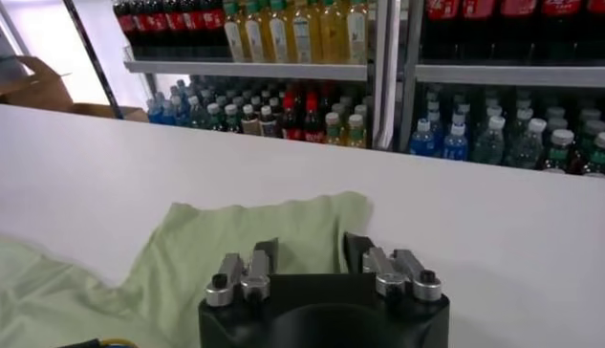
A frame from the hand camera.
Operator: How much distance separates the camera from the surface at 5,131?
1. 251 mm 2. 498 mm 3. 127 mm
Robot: 2.
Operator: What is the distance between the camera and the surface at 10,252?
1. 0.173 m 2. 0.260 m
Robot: 2.
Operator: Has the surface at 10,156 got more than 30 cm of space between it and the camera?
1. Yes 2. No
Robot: 1.
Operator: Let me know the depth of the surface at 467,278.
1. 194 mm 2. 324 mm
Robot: 1.
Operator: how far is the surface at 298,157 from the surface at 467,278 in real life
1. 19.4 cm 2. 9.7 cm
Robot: 1.
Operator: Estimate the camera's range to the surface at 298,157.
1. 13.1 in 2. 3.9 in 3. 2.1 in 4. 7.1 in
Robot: 1.
